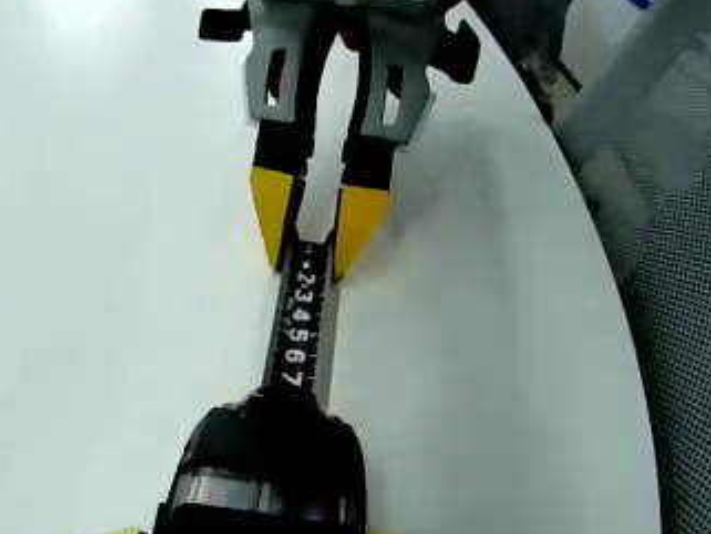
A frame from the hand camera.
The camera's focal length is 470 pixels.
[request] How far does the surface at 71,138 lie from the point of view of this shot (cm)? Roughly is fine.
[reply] 29 cm
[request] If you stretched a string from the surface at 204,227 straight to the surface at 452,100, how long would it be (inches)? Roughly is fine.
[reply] 9 in
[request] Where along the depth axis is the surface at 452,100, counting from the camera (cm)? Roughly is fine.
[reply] 37 cm
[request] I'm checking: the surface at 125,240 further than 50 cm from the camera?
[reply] no
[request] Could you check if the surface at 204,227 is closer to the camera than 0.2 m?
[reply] no
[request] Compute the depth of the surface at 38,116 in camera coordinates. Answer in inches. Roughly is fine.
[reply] 12 in
